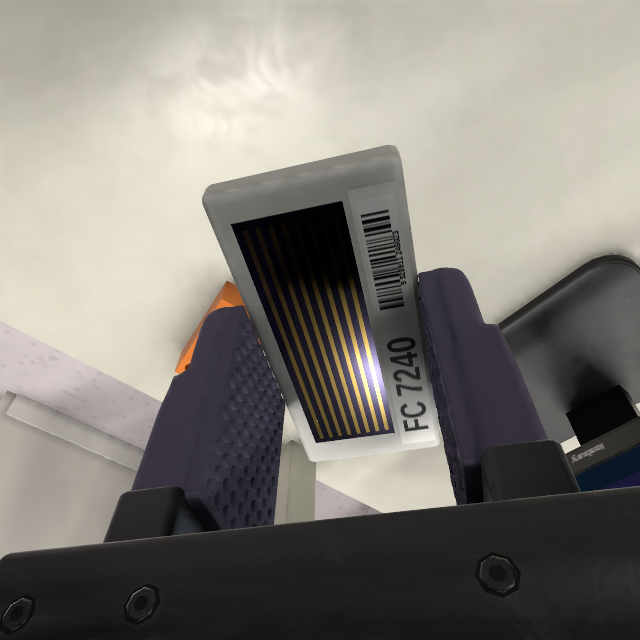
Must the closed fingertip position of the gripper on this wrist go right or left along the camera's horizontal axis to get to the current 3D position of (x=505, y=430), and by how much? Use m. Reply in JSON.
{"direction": "right", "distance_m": 0.022}

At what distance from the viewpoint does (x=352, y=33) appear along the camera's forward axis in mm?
323

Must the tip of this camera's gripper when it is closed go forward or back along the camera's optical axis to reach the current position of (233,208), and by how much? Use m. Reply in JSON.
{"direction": "back", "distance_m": 0.026}

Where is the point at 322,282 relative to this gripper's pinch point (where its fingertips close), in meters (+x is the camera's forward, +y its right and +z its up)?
(-0.015, -0.006, 0.015)

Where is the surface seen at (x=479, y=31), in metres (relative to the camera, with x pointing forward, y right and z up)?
(0.321, 0.102, 0.184)

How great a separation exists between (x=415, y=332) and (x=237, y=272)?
4.6 centimetres

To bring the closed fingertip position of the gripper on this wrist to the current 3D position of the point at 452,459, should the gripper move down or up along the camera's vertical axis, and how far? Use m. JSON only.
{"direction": "down", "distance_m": 0.019}

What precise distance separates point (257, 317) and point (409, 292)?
0.121ft

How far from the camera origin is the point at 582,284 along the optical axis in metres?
0.43

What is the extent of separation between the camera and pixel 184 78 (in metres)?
0.34

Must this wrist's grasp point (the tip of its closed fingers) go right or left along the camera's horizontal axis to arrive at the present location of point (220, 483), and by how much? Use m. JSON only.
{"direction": "left", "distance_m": 0.024}

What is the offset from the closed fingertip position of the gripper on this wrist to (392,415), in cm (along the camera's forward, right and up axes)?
(1.4, 1.5, -2.1)

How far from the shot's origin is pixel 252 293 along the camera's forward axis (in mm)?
118

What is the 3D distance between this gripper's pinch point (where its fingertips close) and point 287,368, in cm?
1.6

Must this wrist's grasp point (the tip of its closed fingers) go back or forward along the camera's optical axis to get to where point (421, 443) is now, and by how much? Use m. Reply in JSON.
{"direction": "forward", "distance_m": 0.022}

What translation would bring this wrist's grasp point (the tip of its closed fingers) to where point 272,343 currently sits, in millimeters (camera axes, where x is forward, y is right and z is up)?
(-3, -18, 1)

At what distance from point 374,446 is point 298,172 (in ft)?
0.29

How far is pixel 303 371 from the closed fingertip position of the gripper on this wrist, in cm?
1.3

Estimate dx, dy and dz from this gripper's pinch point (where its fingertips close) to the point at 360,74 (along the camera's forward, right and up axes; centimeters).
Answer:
(20.8, 2.1, 17.1)

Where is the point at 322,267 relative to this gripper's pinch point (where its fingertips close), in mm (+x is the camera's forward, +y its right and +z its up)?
(-18, -6, 18)
